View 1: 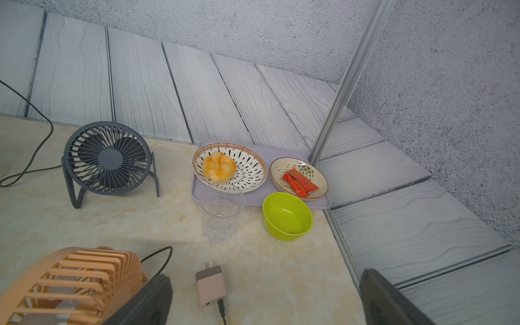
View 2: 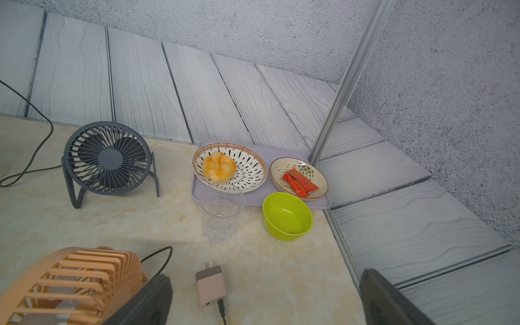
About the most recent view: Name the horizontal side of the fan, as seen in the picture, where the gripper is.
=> right
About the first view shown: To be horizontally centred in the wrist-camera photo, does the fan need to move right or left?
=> right
